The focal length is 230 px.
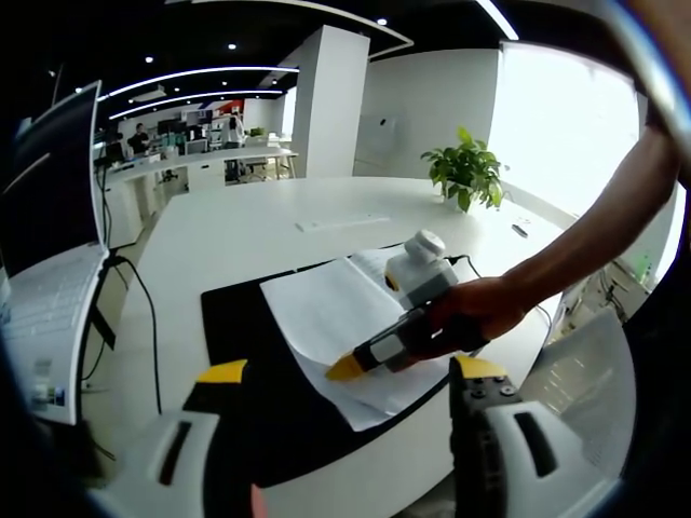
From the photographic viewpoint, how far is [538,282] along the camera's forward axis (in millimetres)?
171

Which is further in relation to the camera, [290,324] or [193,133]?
[193,133]

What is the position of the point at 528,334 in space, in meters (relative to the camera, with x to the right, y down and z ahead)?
(0.344, 0.144, 0.320)

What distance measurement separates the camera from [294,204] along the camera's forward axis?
751 mm

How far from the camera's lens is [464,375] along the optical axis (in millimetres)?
85

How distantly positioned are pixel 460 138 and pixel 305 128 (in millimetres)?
2322

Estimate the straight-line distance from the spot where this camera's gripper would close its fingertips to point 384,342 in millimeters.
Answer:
111

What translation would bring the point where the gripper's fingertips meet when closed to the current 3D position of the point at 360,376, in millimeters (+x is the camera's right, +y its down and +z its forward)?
(9, 83, 134)

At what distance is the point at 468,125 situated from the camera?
2135mm

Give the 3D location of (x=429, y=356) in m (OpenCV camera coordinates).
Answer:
(0.092, 0.113, 0.236)

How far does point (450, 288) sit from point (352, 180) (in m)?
1.036

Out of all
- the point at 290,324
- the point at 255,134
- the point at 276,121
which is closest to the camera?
the point at 290,324

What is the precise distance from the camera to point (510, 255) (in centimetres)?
61.2

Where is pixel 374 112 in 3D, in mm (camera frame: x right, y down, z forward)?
(413, -2459, 3259)

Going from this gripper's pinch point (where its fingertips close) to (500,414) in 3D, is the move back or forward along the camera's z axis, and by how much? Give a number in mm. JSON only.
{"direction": "back", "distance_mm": 64}

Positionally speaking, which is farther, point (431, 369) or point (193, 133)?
point (193, 133)

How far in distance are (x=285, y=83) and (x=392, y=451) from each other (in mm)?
7653

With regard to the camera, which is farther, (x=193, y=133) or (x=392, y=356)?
(x=193, y=133)

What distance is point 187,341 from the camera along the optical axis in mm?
248

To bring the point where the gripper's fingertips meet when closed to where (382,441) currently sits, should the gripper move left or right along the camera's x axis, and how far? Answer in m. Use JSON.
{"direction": "right", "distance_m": 0.031}

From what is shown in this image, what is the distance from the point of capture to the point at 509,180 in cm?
195.7

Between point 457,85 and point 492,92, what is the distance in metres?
0.513

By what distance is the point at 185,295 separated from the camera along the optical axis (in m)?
0.323

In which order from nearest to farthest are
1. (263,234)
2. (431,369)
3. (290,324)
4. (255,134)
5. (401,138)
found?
(431,369), (290,324), (263,234), (401,138), (255,134)

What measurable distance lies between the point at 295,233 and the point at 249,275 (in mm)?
195

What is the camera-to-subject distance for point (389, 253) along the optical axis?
50.7 centimetres

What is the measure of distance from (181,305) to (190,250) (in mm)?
195
